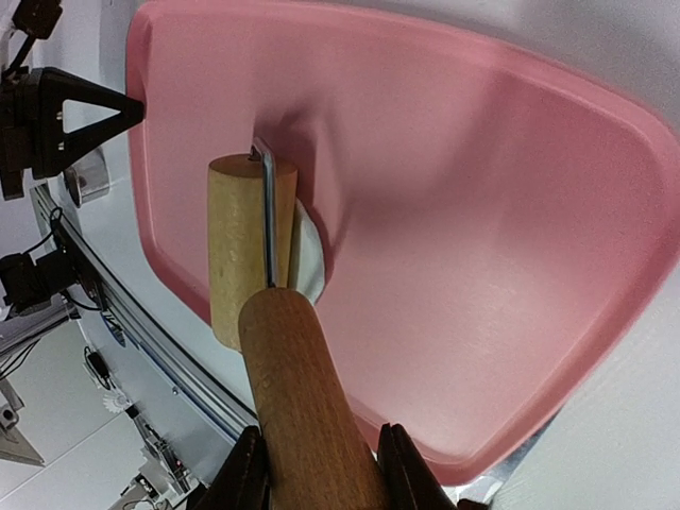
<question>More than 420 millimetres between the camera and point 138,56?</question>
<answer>No.</answer>
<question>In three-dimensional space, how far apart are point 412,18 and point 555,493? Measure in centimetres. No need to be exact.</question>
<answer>Estimated: 25 centimetres.</answer>
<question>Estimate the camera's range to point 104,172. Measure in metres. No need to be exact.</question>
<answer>Maybe 0.31 metres.</answer>
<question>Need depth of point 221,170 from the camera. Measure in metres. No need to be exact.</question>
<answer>The camera is 0.14 metres from point 221,170.</answer>
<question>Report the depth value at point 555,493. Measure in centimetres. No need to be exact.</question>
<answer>About 16 centimetres.</answer>
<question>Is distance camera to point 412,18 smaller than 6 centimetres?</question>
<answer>No.</answer>
